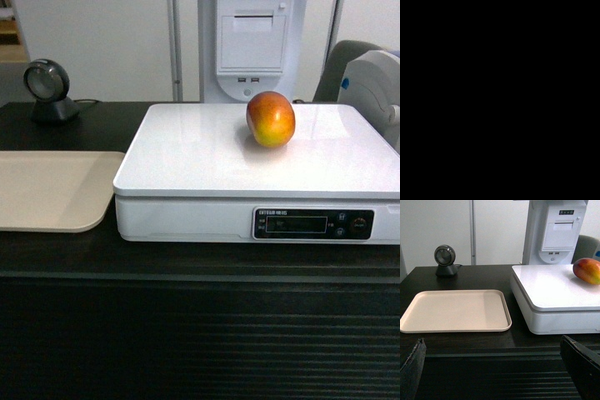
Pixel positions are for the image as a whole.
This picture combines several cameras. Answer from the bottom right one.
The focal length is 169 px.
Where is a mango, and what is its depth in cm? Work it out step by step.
Position in the image: (589, 270)
Opposite edges: (586, 282), (595, 259)
Size in the image = sqrt((595 - 586)^2 + (282 - 259)^2) = 25 px
True size: about 6.5 cm
Depth = focal length * true size / size in the image = 169 * 6.5 / 25 = 43.9 cm
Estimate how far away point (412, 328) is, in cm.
44.4
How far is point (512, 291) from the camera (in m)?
0.613
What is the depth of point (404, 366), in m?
0.076
